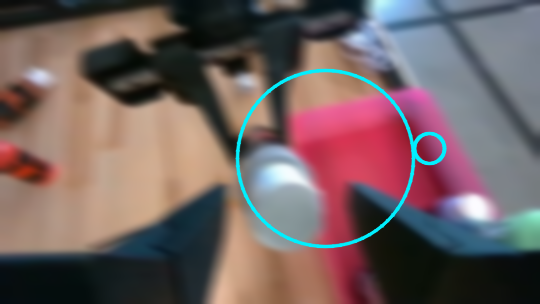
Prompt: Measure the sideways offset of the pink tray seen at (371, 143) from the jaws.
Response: right 13.5 cm

